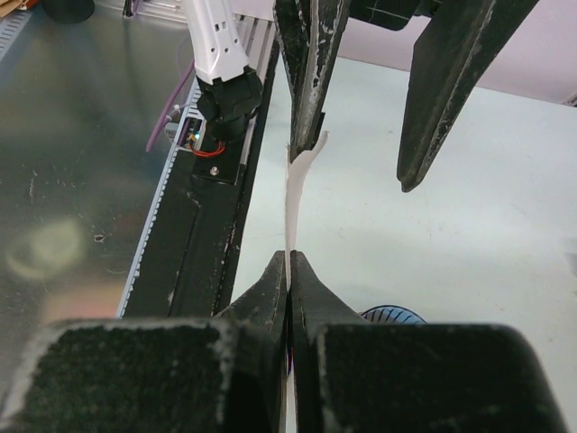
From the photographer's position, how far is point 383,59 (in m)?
0.81

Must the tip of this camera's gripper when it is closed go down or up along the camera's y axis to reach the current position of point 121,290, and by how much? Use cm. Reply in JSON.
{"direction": "down", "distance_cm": 8.5}

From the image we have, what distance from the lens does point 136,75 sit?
65.4 centimetres

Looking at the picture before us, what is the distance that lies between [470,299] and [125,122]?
65.0cm

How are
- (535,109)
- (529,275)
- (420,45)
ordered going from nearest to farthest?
(420,45), (529,275), (535,109)

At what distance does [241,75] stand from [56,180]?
1.102 feet

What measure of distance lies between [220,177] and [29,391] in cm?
56.6

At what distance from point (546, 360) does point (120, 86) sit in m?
0.84

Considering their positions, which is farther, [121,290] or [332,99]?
[332,99]

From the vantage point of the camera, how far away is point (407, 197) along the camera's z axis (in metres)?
0.63

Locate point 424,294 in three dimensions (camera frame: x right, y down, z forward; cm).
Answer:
(20.8, 12.0, 55.6)

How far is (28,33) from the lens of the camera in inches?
25.97

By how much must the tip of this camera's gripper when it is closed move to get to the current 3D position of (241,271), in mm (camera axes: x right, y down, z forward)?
(-76, 62, 382)

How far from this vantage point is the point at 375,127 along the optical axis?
0.68 m

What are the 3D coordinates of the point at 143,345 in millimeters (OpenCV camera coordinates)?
(-14, 12, 33)

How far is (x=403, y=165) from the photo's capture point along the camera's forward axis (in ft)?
0.45

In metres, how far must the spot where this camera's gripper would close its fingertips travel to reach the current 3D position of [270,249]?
0.41

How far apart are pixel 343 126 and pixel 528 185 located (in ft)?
1.24

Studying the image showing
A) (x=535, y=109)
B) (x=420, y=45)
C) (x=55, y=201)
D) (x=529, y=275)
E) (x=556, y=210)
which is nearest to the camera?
(x=420, y=45)

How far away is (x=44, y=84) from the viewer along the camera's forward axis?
2.029 feet

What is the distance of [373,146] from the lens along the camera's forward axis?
2.173 feet

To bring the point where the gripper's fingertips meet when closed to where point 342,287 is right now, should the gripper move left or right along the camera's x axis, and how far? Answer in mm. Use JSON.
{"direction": "right", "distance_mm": 77}

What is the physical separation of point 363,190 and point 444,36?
498mm

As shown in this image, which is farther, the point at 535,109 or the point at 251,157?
the point at 535,109

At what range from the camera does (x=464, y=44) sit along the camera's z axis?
0.370ft

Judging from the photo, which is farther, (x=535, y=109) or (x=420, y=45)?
(x=535, y=109)

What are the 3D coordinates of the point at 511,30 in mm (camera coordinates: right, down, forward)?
(70, -60, 112)
